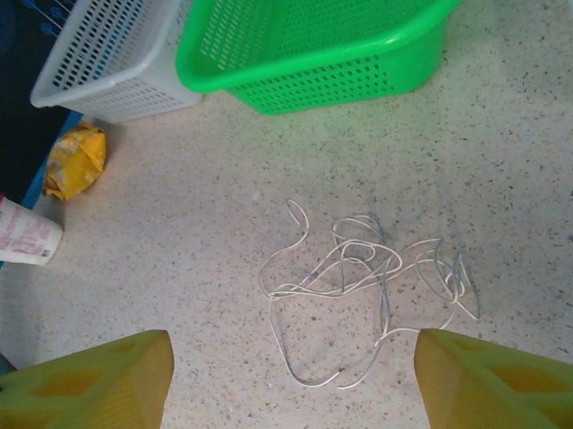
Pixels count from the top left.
For a 7 inches opening, is the yellow snack packet @ <76, 160> narrow enough?
A) Yes B) No
A) Yes
How far does the camera sit from the white basket @ <96, 46>?
A) 9.9 inches B) 21.4 inches
B) 21.4 inches
Quick question, how long is the yellow snack packet @ <76, 160>?
A) 1.1 inches B) 2.2 inches C) 4.6 inches D) 9.5 inches
C) 4.6 inches
